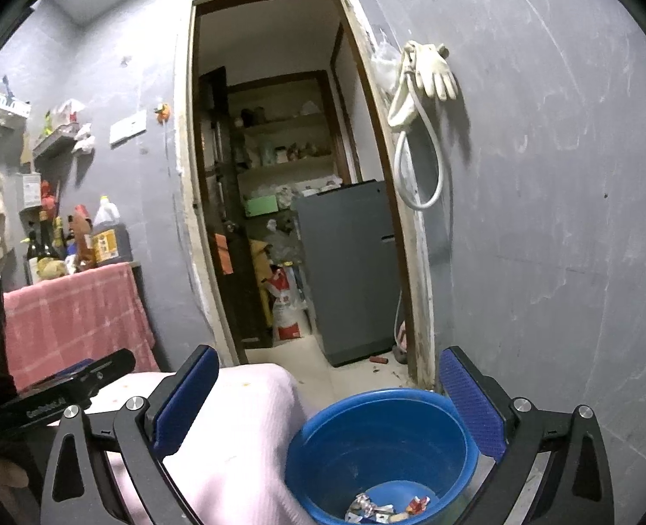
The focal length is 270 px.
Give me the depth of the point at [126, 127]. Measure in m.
around 0.687 m
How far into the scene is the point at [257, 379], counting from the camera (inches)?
around 14.8 in
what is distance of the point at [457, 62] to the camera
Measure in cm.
around 50.4 cm
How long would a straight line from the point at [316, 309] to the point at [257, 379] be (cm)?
around 85.7 cm
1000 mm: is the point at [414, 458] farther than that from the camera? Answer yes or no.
no
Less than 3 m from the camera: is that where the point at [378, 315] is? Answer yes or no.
yes
